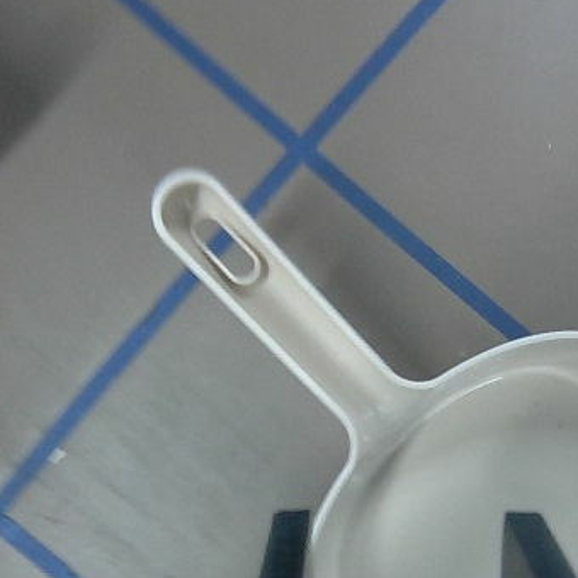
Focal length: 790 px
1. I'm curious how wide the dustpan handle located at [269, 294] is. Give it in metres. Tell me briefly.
Side to side, the width of the dustpan handle located at [269, 294] is about 0.034 metres.
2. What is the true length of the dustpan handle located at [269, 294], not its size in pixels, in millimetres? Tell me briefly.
From one end to the other, the dustpan handle located at [269, 294] is roughly 161 millimetres.
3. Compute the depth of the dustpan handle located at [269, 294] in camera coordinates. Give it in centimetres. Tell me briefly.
In camera coordinates, the dustpan handle located at [269, 294] has a depth of 36.0 centimetres.
